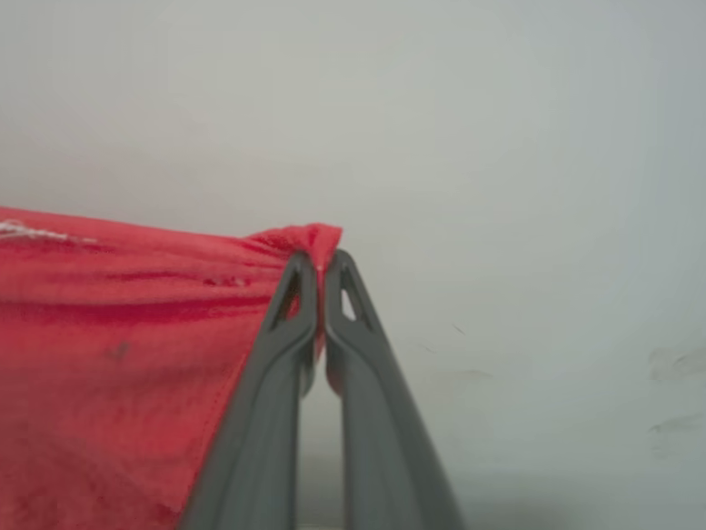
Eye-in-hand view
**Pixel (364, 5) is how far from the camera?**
About 0.270 m.

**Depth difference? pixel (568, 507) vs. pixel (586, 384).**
About 0.100 m.

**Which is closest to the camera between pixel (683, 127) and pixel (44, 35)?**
Pixel (44, 35).

